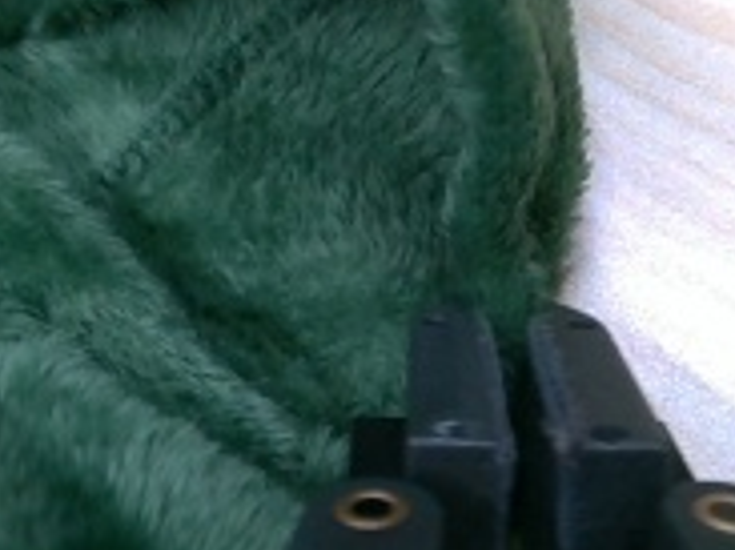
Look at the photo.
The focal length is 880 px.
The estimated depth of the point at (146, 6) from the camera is 0.136 m.
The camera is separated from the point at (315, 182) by 0.113 m.
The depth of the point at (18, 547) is 0.092 m.
